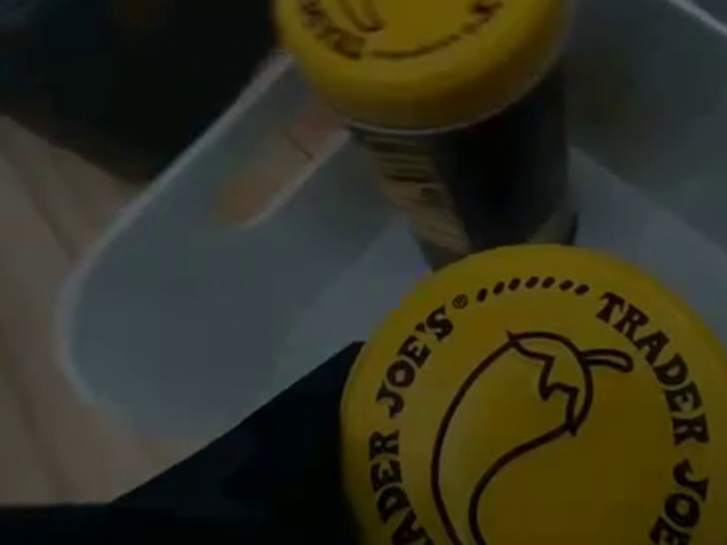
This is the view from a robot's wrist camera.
The yellow-lidded spice jar at <549, 431> and the point at <1, 401>: which one is nearer to the camera? Answer in a sentence.
Looking at the yellow-lidded spice jar at <549, 431> and the point at <1, 401>, the camera sits closer to the yellow-lidded spice jar at <549, 431>.
Camera distance of the yellow lid at <427, 321>? Measure in cm. No need to be exact. Answer in a sentence.
In this image, the depth of the yellow lid at <427, 321> is roughly 8 cm.
Find out if the point at <413, 29> is farther than 6.2 cm from the camera
Yes
nearer the camera? the point at <601, 241> or the point at <179, 265>
Answer in a sentence.
Of the point at <601, 241> and the point at <179, 265>, the one in front from the camera's view is the point at <179, 265>.
Estimate depth: the point at <645, 221>. Measure in cm. No need to be exact. Answer in a sentence.
Seen from the camera, the point at <645, 221> lies at a depth of 18 cm.
closest to cam between the point at <255, 453> and the point at <165, 249>? Answer in a sentence.
From the camera's viewpoint, the closer of the point at <255, 453> and the point at <165, 249> is the point at <255, 453>.
